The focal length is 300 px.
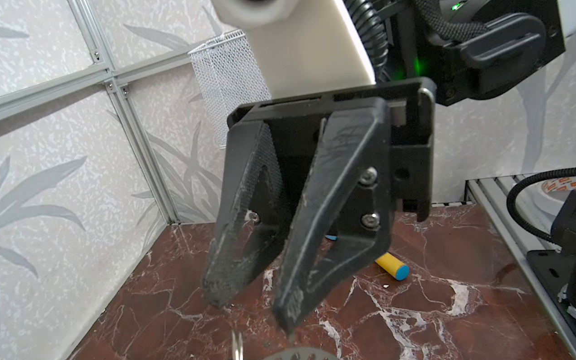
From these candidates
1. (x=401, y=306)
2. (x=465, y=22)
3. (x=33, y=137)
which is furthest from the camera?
(x=33, y=137)

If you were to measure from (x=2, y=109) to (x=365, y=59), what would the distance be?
561 millimetres

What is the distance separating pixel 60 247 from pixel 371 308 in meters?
0.567

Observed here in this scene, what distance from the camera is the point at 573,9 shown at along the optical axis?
216 millimetres

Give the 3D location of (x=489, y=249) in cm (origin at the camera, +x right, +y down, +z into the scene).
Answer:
(31.3, 10.5, 52.9)

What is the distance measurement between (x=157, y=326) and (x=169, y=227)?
31.3 centimetres

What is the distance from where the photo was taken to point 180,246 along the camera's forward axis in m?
0.684

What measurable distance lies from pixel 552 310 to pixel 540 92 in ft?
1.195

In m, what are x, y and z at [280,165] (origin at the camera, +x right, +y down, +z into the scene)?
(-0.005, -0.006, 0.161)

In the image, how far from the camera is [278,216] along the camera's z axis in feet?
0.517

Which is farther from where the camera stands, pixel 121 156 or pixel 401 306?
pixel 121 156

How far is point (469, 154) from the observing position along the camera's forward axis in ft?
2.211

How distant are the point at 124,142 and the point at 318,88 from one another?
2.315ft

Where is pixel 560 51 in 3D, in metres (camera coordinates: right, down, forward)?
(0.165, -0.072, 0.223)

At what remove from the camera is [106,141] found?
0.666 metres

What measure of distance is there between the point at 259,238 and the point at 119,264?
2.127 ft

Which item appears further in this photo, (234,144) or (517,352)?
(517,352)

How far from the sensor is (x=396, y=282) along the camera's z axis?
500 mm

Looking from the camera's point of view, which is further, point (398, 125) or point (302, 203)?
point (398, 125)

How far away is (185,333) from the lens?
0.472 meters

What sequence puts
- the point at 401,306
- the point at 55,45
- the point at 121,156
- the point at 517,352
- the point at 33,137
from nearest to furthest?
1. the point at 517,352
2. the point at 401,306
3. the point at 33,137
4. the point at 55,45
5. the point at 121,156

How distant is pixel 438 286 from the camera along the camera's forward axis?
48.2 centimetres

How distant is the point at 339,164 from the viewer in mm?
117
